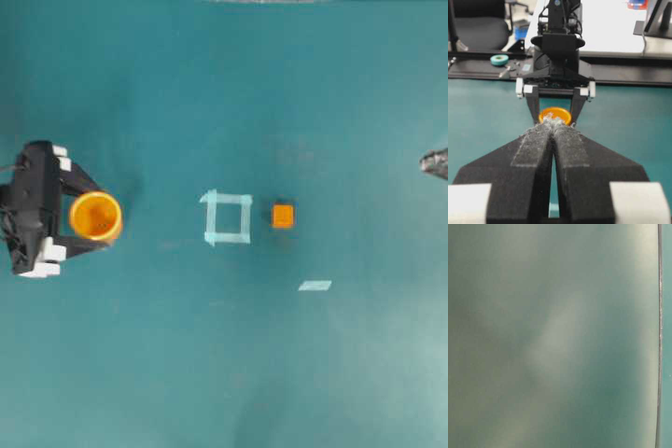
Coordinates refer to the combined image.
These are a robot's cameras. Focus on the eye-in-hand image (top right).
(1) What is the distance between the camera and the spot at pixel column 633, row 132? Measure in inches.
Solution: approximately 23.4in
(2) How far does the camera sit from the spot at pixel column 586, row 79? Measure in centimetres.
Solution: approximately 47.4cm
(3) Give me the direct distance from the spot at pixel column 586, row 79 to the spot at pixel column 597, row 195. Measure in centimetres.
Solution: approximately 40.2cm
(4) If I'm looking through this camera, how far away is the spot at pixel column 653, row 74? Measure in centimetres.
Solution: approximately 78.9cm
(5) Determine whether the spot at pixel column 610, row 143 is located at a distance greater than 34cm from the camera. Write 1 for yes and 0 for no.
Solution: 1
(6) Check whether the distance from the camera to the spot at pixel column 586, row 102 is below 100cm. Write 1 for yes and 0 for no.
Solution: 1
